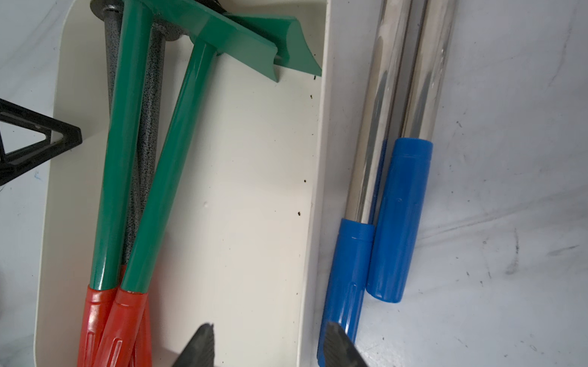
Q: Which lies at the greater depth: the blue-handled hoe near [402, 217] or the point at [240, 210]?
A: The point at [240, 210].
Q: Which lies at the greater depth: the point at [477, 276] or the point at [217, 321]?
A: The point at [217, 321].
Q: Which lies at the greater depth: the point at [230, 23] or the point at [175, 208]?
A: The point at [175, 208].
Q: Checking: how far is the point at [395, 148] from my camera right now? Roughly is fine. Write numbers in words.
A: Eight inches.
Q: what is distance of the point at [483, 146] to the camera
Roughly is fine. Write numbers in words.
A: Eight inches.
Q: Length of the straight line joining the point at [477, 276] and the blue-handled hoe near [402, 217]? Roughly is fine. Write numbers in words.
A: Three inches.
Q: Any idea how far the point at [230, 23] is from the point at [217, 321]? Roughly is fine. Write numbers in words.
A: Ten inches.
